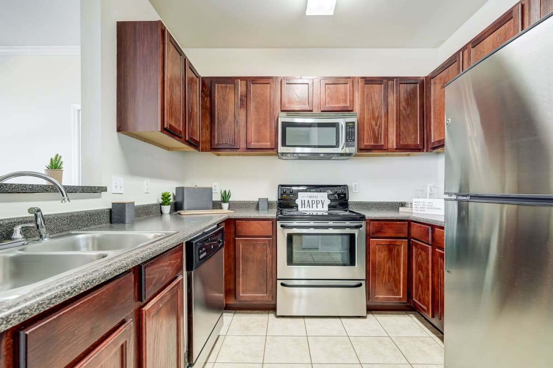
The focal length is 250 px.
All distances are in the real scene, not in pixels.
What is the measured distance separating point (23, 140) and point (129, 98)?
5.72 ft

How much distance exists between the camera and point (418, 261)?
203 cm

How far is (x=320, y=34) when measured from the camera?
2479mm

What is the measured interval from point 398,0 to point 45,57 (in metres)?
3.38

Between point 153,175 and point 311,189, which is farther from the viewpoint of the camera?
point 311,189

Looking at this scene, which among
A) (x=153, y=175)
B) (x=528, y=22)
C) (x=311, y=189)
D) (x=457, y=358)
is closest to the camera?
(x=457, y=358)

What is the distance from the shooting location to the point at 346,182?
2746 millimetres

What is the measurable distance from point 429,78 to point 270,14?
157cm

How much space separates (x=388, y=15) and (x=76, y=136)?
3103 mm

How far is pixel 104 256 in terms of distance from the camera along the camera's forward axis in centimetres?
89

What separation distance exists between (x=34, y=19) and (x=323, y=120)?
2646 mm

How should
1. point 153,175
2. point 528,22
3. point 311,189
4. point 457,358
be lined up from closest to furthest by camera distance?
1. point 457,358
2. point 528,22
3. point 153,175
4. point 311,189

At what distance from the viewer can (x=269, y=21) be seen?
7.48 ft

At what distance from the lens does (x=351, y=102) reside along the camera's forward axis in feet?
7.94

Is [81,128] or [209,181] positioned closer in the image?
[81,128]

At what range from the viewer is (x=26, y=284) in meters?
0.86

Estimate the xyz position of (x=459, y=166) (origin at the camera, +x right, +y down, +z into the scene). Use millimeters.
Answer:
(820, -80, 1134)

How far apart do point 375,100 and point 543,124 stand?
1752 millimetres

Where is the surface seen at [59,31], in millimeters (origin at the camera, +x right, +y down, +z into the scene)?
(-2004, -1412, 2336)

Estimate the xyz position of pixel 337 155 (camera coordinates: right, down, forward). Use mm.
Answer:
(584, -273, 2436)

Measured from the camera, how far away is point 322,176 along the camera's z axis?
8.99ft

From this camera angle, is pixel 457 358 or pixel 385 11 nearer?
pixel 457 358

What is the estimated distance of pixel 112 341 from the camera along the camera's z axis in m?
0.75
